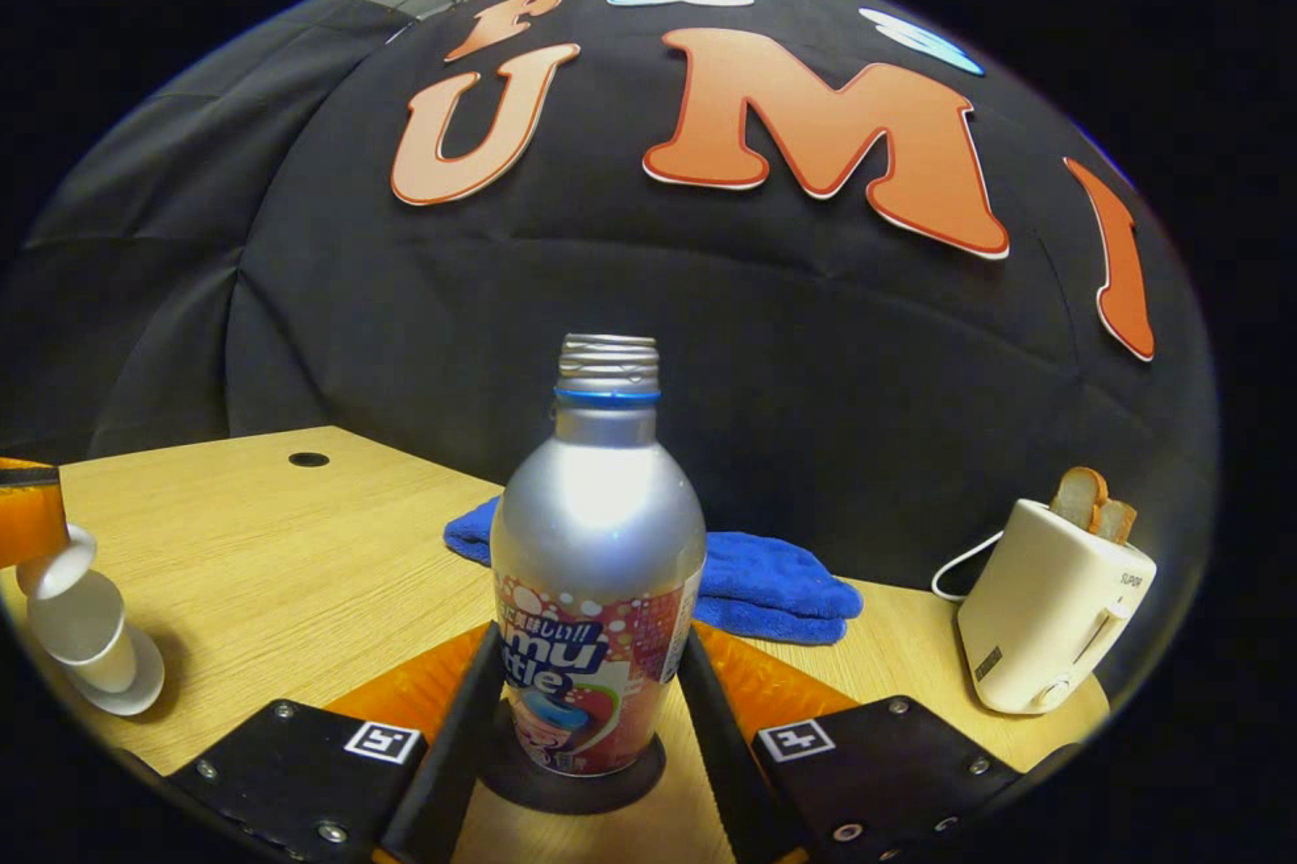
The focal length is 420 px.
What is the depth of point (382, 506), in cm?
37.4
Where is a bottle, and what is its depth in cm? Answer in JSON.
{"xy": [598, 528], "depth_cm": 9.4}
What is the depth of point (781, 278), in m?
0.299
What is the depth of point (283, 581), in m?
0.222
